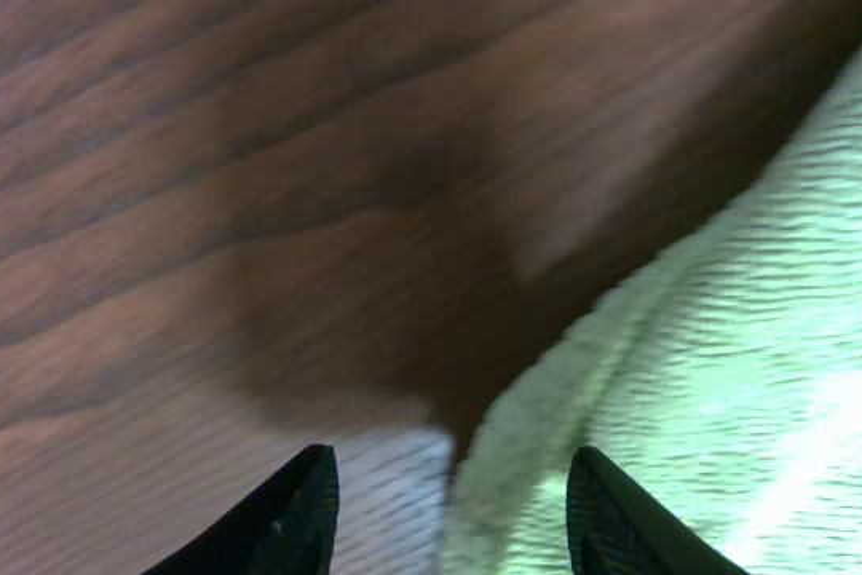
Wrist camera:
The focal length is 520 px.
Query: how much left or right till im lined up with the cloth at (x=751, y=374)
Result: right by 2.2 inches
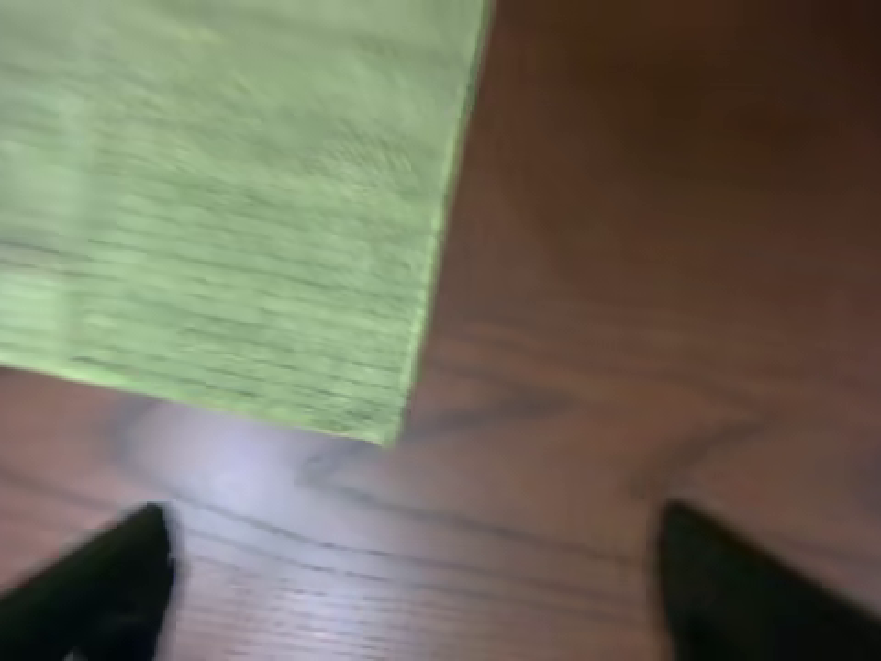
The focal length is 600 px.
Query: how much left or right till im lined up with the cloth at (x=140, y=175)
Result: left by 4.4 inches
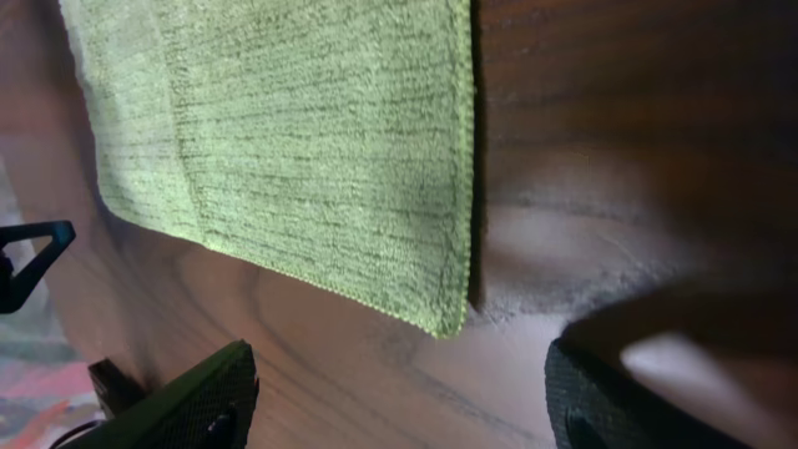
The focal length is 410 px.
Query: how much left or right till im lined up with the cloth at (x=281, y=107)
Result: left by 1.5 inches
